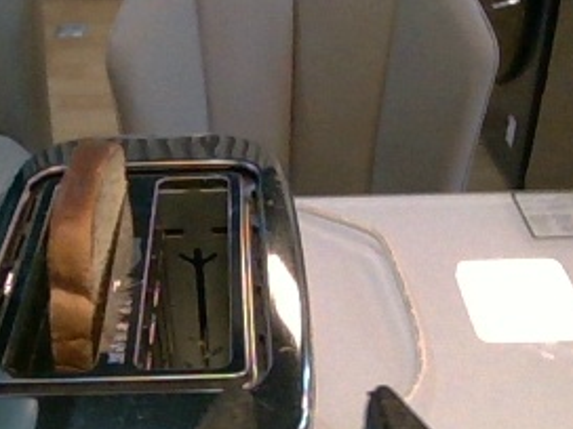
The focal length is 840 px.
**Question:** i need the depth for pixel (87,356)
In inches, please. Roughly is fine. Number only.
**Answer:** 14

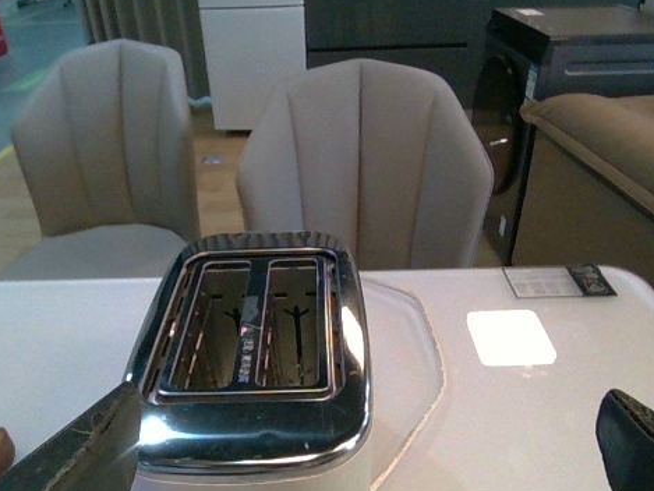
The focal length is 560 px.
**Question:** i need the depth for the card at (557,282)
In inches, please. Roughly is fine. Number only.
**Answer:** 30

